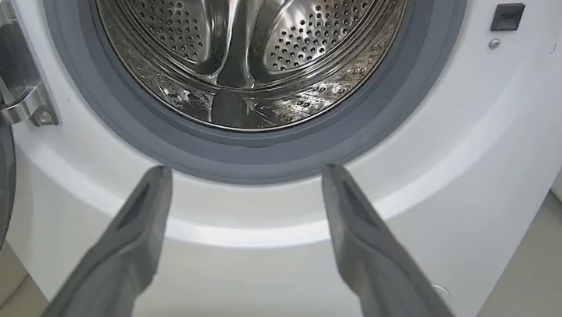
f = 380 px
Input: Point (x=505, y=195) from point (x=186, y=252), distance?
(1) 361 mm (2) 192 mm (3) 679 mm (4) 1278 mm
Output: (1) 361 mm
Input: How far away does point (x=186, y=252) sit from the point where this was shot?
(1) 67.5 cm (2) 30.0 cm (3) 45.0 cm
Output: (3) 45.0 cm
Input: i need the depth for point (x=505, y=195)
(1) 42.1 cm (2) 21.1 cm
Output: (1) 42.1 cm
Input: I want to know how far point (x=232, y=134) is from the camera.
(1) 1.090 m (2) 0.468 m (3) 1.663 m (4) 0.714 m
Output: (2) 0.468 m
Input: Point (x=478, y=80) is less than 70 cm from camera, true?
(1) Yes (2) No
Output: (1) Yes
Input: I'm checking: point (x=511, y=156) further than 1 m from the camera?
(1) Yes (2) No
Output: (2) No
